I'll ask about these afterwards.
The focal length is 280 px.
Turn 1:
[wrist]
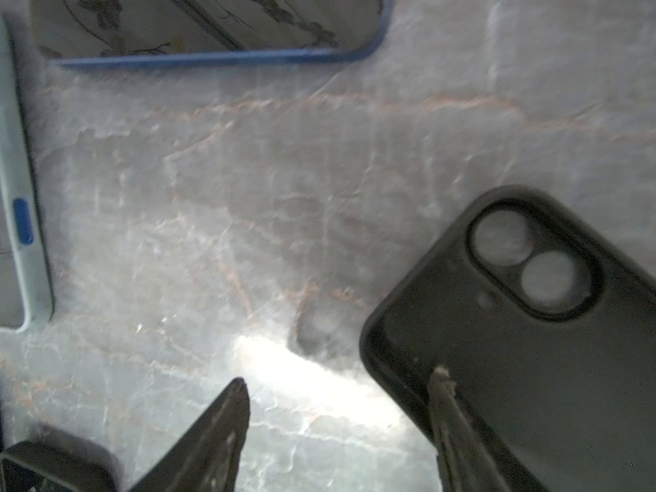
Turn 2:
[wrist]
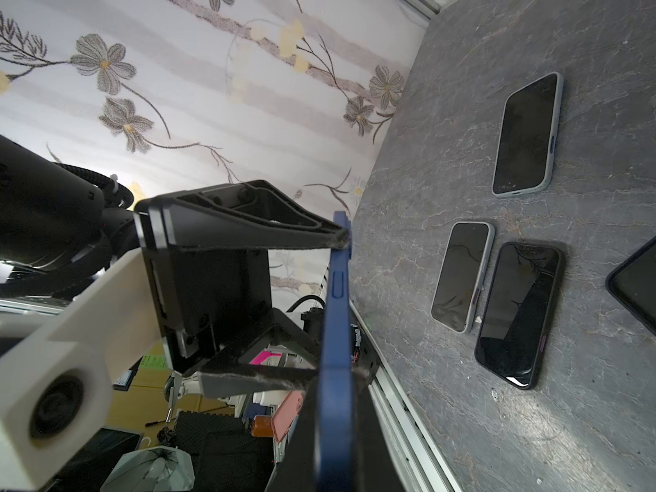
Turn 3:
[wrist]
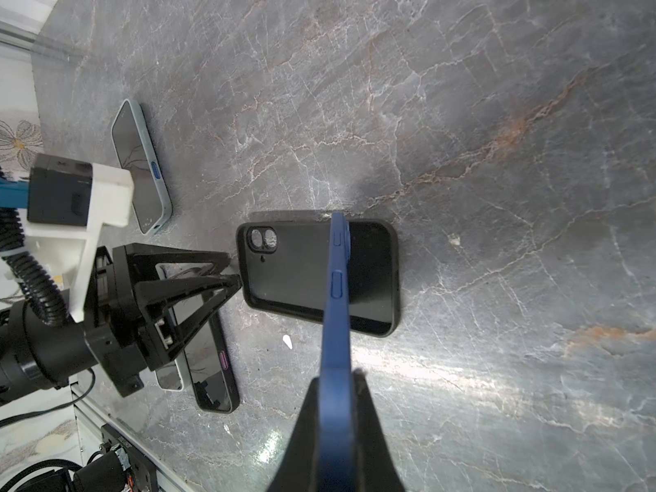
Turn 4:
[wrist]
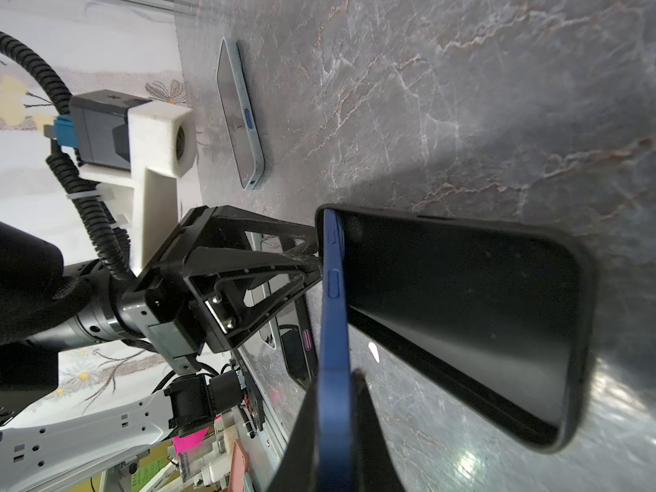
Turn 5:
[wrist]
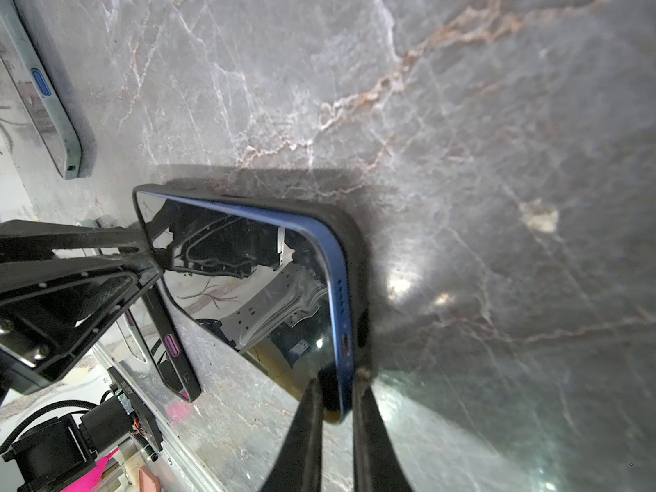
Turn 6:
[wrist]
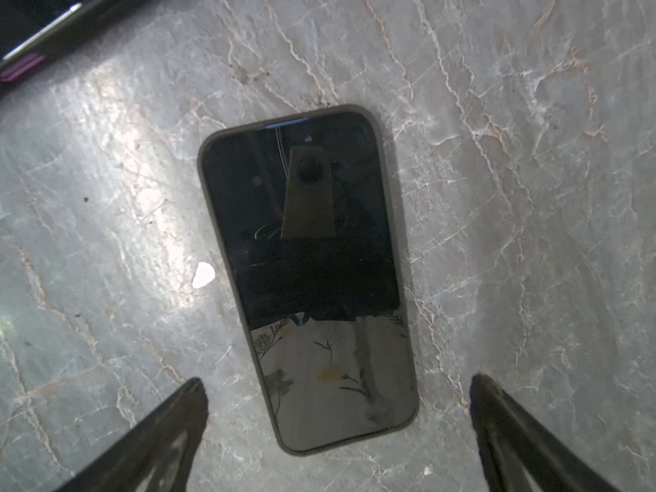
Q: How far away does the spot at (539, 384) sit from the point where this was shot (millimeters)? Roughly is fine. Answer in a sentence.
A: From the viewpoint of this photo, the spot at (539, 384) is 159 millimetres away.
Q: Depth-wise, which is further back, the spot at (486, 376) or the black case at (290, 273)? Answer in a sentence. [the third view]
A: Given the spot at (486, 376) and the black case at (290, 273), the farther one from the lens is the black case at (290, 273).
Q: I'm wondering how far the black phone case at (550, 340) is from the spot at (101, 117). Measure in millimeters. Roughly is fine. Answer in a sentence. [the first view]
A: The direct distance between the spot at (101, 117) and the black phone case at (550, 340) works out to 188 millimetres.
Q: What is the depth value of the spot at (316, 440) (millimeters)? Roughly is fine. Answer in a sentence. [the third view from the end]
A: In camera coordinates, the spot at (316, 440) has a depth of 63 millimetres.
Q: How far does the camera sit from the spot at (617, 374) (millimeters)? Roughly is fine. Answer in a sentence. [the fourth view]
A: The range from the camera to the spot at (617, 374) is 80 millimetres.
